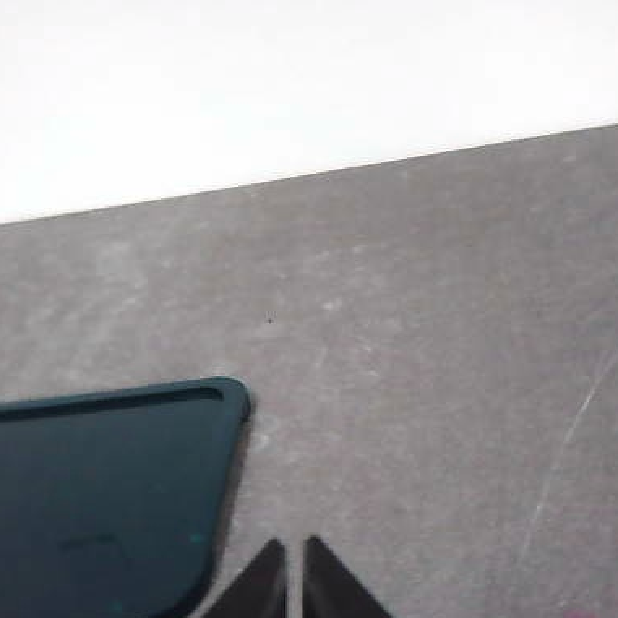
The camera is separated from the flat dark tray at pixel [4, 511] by 345 millimetres.
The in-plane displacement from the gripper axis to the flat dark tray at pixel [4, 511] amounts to 135 millimetres left and 107 millimetres down.
